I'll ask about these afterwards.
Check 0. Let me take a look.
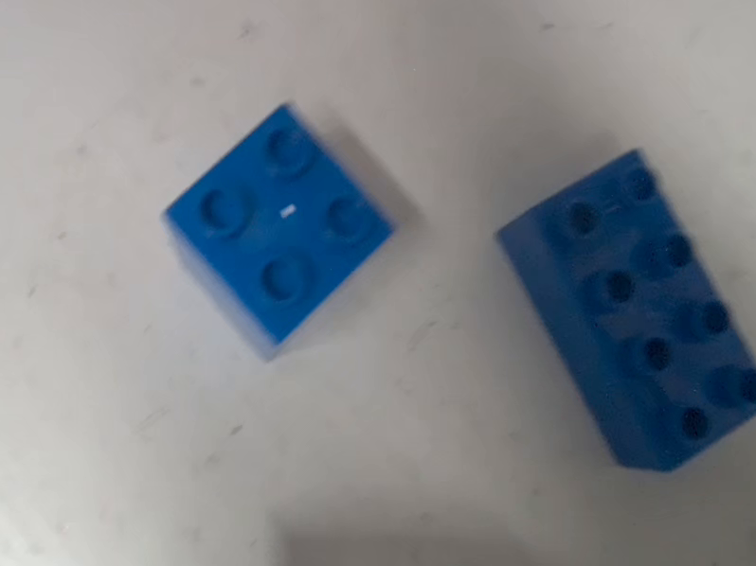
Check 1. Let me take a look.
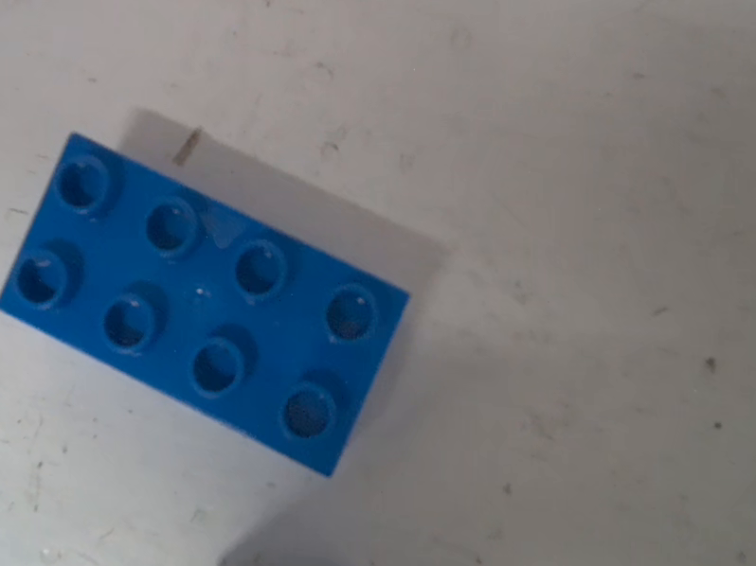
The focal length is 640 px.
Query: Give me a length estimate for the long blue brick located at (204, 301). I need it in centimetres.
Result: roughly 6.3 cm
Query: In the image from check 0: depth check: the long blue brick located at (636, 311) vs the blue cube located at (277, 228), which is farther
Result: the long blue brick
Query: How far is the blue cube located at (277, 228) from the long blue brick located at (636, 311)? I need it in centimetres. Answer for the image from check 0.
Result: roughly 8.6 cm
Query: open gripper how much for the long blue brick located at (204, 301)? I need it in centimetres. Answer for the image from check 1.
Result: roughly 3.1 cm
